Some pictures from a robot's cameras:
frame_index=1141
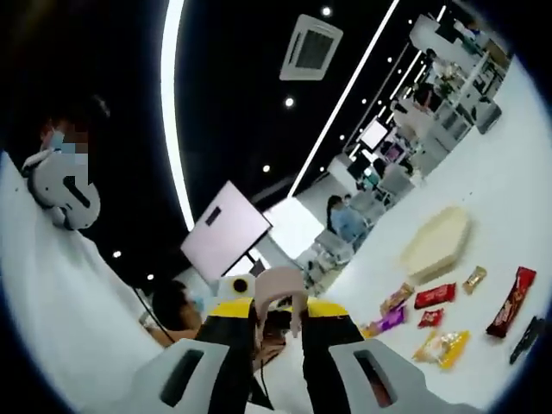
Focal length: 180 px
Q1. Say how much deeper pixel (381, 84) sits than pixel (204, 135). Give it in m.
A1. 1.57

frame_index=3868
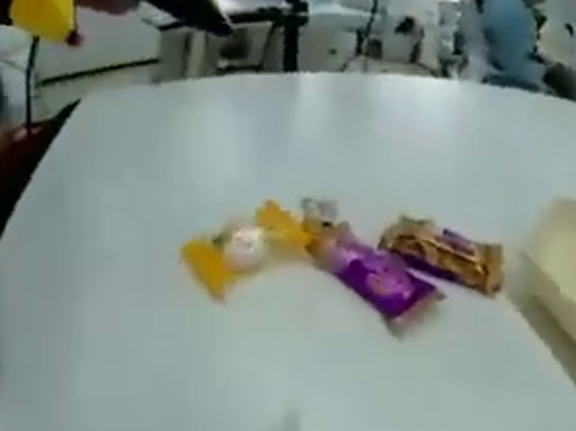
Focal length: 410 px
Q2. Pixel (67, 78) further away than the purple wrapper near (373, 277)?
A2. yes

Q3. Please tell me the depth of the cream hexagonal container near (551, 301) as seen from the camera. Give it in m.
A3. 0.21

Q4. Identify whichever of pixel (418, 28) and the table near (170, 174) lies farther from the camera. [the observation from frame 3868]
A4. pixel (418, 28)

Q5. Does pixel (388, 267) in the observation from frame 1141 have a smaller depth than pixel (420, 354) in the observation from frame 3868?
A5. no

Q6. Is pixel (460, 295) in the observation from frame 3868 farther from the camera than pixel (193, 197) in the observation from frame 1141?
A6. no

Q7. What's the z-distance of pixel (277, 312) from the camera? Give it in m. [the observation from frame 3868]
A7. 0.22

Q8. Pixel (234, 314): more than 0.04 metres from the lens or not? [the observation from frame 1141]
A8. yes

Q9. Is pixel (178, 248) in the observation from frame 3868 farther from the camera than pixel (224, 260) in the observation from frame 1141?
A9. no

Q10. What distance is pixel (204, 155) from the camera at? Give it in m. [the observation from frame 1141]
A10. 2.56

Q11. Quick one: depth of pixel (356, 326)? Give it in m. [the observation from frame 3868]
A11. 0.21

